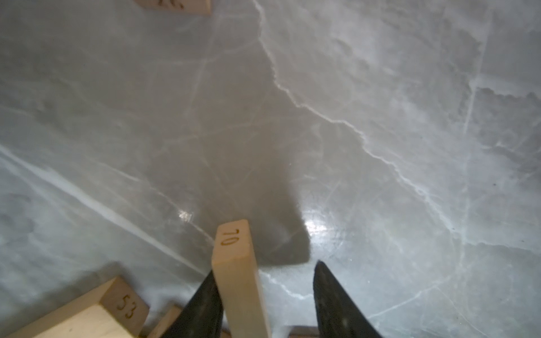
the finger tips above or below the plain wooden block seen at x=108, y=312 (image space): above
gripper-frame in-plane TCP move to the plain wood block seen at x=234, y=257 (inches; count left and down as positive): 0.6, -1.0
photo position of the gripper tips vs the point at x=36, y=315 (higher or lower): higher
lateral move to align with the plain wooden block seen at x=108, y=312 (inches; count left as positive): 2.7
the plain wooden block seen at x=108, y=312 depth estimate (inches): 3.1
